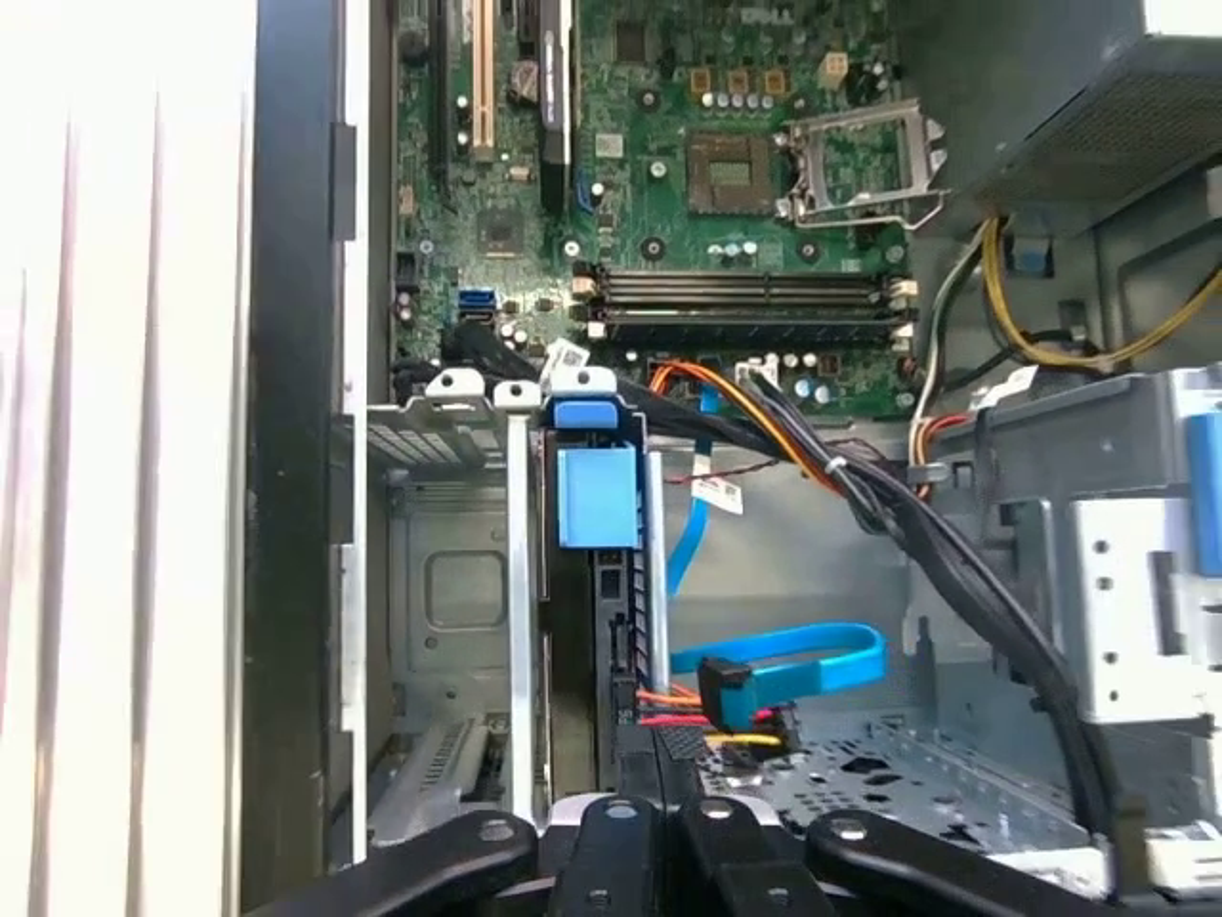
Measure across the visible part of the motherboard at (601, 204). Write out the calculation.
Actual size ≈ 24.1 cm
Opposite edges: (398, 201), (919, 211)
Apparent size = √((919 - 398)² + (211 - 201)²) = 521 px
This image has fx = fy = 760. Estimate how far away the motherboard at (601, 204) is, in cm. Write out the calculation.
Distance = focal length × actual size / apparent size = 760 × 24.1 / 521 = 35.2 cm
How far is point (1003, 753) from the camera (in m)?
0.303
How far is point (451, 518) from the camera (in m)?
0.351
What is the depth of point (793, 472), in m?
0.371
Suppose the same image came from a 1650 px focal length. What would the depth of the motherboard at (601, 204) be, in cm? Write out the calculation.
Distance = focal length × actual size / apparent size = 1650 × 24.1 / 521 = 76.3 cm
